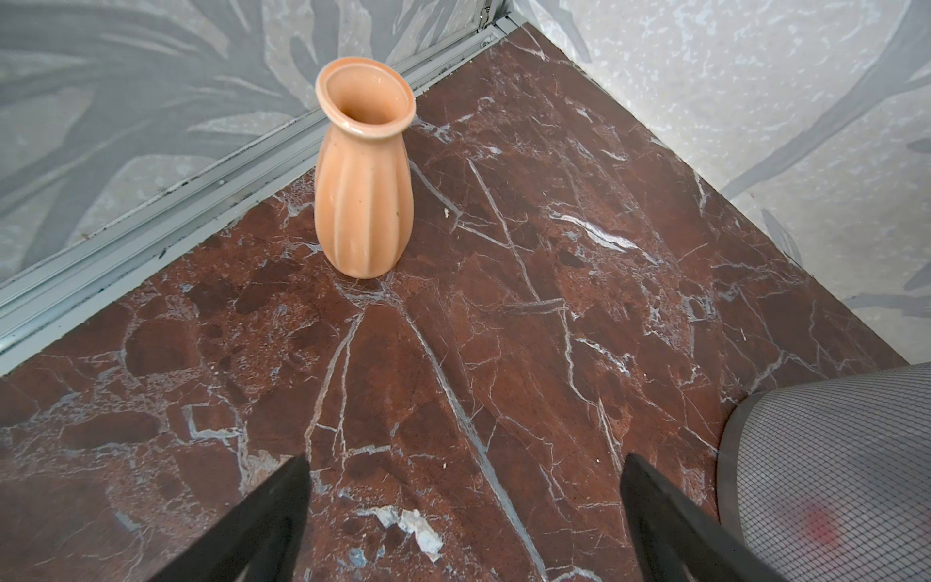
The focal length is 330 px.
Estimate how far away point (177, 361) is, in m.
0.190
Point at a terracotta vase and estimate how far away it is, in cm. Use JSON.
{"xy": [363, 197], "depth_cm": 15.8}
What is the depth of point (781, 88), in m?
0.342
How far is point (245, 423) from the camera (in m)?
0.189
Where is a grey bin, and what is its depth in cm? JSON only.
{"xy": [826, 447], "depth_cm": 21.6}
